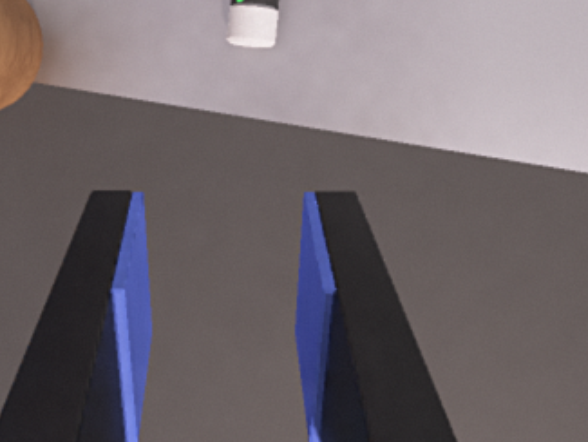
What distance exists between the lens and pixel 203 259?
0.672 feet

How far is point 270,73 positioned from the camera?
19.7 cm

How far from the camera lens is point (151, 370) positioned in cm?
21.0

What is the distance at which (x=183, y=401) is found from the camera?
0.692ft

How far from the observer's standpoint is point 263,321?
20.7 centimetres

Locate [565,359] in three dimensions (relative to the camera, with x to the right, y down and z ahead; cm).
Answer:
(7.5, 3.8, 20.8)

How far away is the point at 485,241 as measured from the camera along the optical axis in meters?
0.203

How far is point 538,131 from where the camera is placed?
198mm

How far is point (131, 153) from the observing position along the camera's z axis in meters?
0.201

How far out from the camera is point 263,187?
20.2 cm
